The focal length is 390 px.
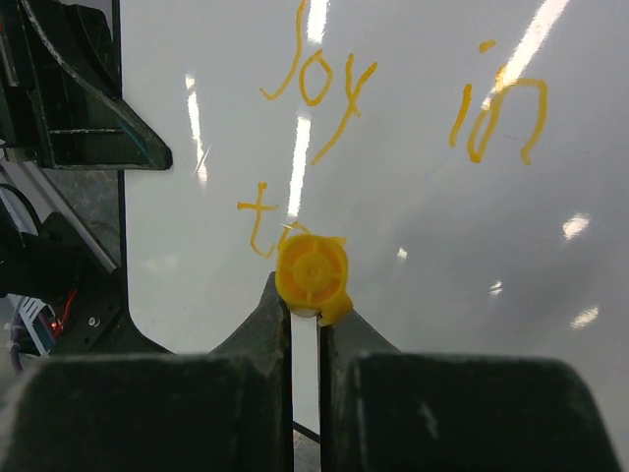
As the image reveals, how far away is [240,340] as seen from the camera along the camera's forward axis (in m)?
0.095

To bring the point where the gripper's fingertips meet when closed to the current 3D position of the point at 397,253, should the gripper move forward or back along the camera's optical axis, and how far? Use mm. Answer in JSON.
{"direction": "forward", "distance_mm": 35}

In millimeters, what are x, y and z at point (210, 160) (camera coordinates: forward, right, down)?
(222, -59, -44)

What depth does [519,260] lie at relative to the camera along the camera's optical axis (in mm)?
159

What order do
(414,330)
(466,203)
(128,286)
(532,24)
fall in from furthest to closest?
(128,286)
(414,330)
(466,203)
(532,24)

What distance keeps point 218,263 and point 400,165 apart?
12.9cm

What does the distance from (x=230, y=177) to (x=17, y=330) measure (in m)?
0.400

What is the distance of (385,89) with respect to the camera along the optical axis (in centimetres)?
16.6

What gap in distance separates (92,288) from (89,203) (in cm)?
12.3

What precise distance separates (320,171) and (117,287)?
302 millimetres

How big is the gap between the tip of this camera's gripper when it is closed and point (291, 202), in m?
0.066

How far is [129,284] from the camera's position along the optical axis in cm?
29.0

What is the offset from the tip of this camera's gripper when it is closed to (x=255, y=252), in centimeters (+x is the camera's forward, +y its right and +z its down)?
(7.5, -3.1, -0.9)

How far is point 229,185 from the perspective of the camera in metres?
0.220

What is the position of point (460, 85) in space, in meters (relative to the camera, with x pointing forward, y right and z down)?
(0.153, 0.059, -0.061)

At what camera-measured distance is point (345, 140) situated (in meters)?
0.181

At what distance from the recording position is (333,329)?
0.339 ft

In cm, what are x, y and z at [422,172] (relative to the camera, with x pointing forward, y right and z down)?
(16.9, 4.8, -2.8)

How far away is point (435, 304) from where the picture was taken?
181 mm

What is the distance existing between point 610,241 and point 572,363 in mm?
54

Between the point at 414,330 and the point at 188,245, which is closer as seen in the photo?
the point at 414,330

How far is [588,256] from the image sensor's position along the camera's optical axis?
14.7cm

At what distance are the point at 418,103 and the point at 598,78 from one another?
0.204 ft

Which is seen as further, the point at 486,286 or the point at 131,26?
the point at 131,26

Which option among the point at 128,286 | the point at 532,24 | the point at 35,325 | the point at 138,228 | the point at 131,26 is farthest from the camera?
the point at 35,325

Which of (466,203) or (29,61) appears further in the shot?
(29,61)

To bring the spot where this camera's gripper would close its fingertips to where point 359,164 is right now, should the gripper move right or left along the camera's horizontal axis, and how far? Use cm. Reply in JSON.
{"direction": "right", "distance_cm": 2.4}
